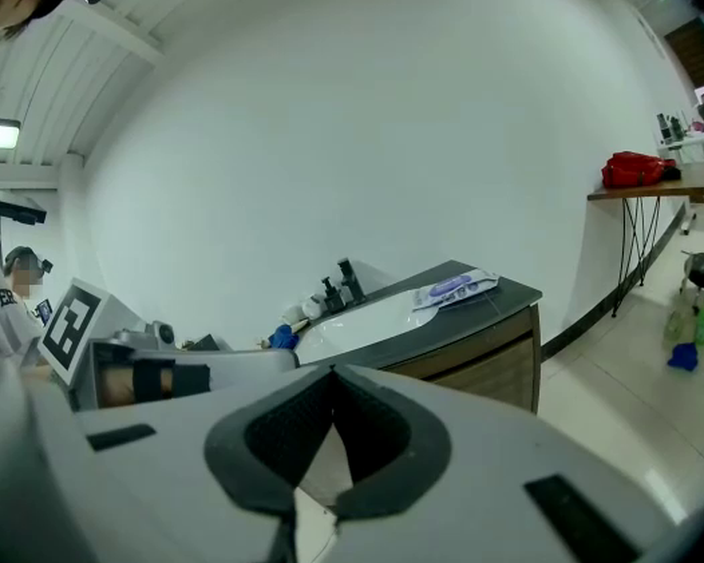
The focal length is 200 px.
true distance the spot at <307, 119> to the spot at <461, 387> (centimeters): 102.1
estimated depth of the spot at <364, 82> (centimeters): 63.2
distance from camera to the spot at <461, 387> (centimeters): 37.7
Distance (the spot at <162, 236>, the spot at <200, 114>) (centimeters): 67.8
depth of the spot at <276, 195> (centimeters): 75.2
